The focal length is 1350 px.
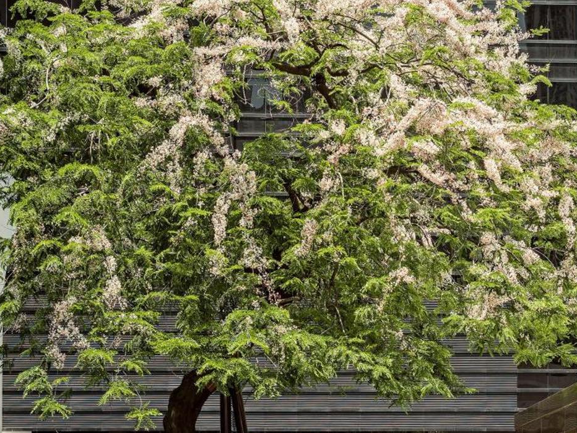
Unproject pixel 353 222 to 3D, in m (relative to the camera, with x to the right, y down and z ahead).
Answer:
(0.98, 0.09, 20.25)

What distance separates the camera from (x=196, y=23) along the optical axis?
22.4 metres

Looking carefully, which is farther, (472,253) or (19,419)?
(19,419)

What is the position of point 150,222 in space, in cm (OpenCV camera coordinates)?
(-211, 10, 2092)

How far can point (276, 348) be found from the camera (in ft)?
63.6

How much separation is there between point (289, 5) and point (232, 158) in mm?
2511

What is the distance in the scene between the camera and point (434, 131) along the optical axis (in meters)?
19.6

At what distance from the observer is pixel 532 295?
845 inches

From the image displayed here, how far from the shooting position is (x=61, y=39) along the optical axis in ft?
71.5

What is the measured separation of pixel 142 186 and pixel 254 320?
115 inches

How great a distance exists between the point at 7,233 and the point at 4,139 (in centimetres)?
1383

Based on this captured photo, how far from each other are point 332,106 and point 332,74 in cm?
53

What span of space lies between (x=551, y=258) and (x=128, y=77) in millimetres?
9761

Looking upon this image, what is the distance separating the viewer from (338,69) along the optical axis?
22.0 meters

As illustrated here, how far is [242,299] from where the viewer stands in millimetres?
20502

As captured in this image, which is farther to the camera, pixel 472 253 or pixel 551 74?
pixel 551 74

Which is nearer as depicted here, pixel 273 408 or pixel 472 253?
pixel 472 253

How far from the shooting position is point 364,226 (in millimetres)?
20239

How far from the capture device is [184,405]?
2288 centimetres

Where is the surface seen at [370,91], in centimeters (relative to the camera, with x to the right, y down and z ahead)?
(128, -193, 2110)

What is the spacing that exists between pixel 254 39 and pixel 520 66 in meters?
4.80
